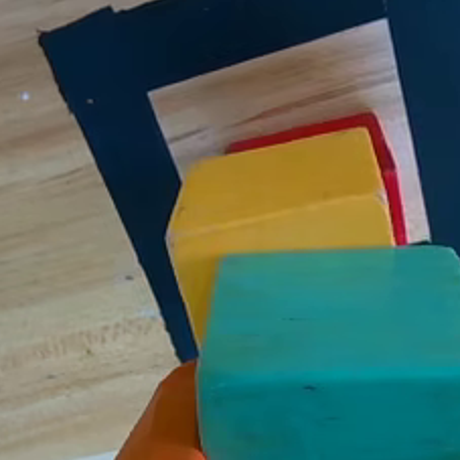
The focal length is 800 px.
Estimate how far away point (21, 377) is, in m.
0.249
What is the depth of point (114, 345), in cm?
24.4
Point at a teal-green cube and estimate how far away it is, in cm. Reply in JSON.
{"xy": [353, 365], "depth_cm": 10.5}
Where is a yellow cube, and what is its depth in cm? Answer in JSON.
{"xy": [307, 193], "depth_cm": 13.9}
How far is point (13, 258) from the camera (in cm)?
22.6
